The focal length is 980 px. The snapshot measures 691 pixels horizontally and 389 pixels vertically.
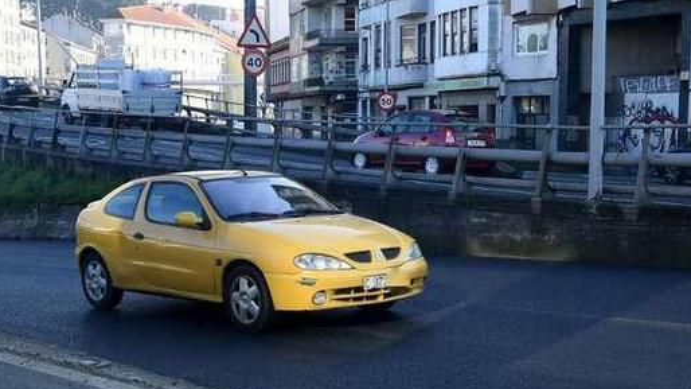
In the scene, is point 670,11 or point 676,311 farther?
point 670,11

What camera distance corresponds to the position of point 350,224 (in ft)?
29.3

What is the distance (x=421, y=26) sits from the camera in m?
47.8

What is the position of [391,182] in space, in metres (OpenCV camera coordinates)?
(0.73, -0.19, 15.54)

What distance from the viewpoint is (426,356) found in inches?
302

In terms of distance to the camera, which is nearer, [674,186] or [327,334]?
[327,334]

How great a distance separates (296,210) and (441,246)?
5.62 metres

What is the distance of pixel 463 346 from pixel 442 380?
3.47ft

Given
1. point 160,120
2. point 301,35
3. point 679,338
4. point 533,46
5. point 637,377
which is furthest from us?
point 301,35

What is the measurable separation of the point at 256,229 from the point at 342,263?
2.81ft

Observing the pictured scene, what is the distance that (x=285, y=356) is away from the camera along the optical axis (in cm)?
785

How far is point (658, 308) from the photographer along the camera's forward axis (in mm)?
9442

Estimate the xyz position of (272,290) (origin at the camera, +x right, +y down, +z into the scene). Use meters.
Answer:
(-0.62, 0.80, 8.21)

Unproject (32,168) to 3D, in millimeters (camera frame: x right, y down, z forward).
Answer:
(-8671, -706, 26718)

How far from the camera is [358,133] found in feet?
69.3

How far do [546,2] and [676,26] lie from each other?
4734 mm

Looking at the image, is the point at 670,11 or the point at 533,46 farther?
the point at 533,46

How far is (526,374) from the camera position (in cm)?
703

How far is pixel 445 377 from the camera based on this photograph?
7020 mm

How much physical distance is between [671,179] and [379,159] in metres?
7.77

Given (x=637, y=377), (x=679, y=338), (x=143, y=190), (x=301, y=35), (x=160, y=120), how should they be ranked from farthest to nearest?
1. (x=301, y=35)
2. (x=160, y=120)
3. (x=143, y=190)
4. (x=679, y=338)
5. (x=637, y=377)

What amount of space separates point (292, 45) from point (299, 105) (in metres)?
4.44

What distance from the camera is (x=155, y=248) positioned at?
9.30m
